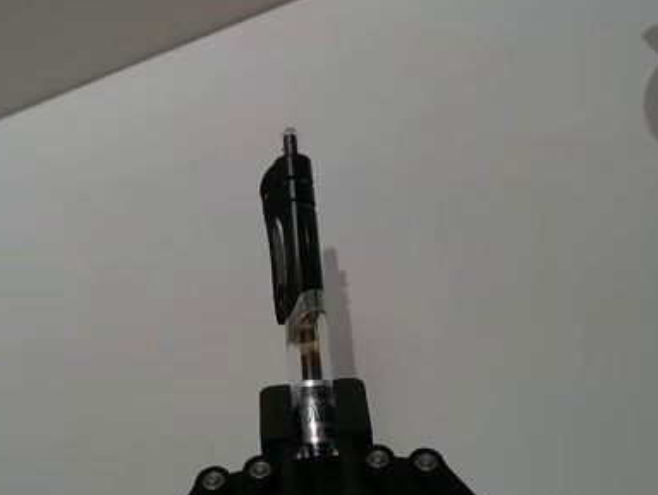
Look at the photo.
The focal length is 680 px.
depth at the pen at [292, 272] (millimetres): 183
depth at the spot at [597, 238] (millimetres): 260
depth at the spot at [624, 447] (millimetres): 223
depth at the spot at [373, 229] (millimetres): 279
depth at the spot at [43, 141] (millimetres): 341
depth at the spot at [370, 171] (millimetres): 295
